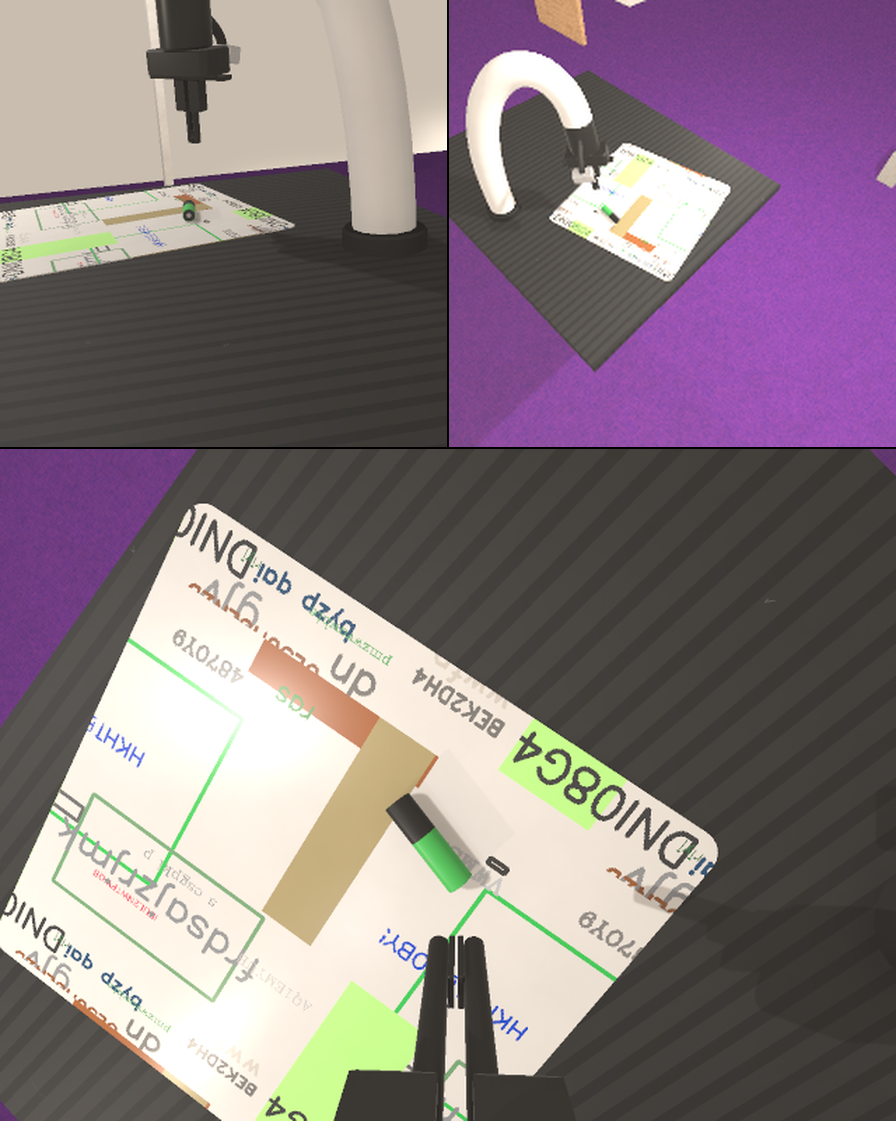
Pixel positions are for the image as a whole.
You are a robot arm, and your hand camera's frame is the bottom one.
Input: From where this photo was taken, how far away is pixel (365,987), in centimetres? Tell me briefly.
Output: Close to 23.4 centimetres.
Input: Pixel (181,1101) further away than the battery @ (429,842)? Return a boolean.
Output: true
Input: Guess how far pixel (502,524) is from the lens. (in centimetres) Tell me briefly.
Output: It's about 19.4 centimetres away.
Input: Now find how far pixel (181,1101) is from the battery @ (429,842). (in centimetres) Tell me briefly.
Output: They're about 30.8 centimetres apart.
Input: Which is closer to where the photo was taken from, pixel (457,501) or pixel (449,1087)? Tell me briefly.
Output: Pixel (457,501) is nearer the lens.
